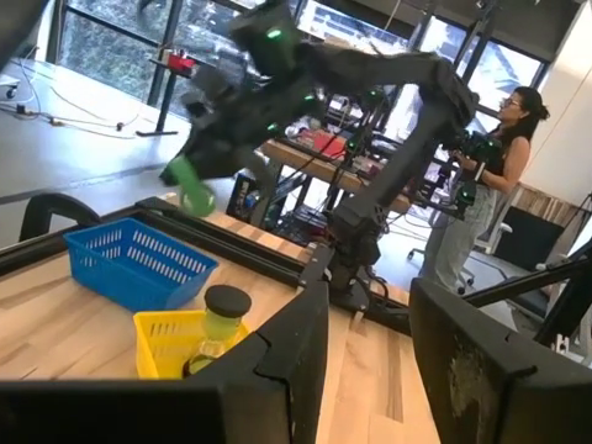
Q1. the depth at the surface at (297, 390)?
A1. 2.4in

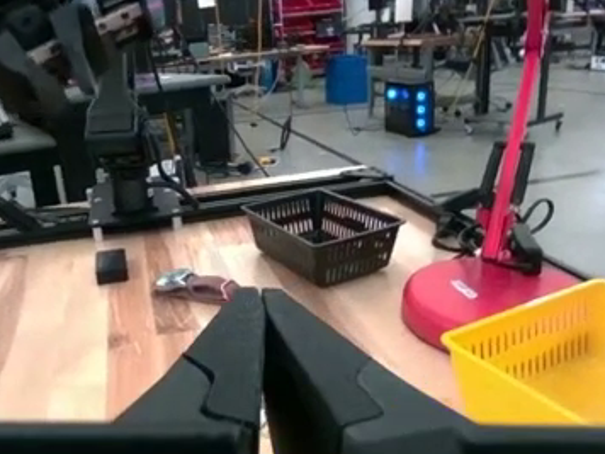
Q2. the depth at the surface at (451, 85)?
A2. 206.1in

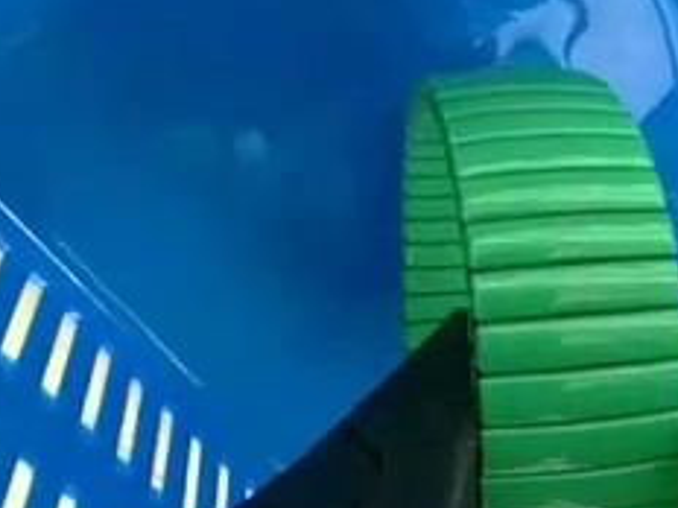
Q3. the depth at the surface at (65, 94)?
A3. 4.9in

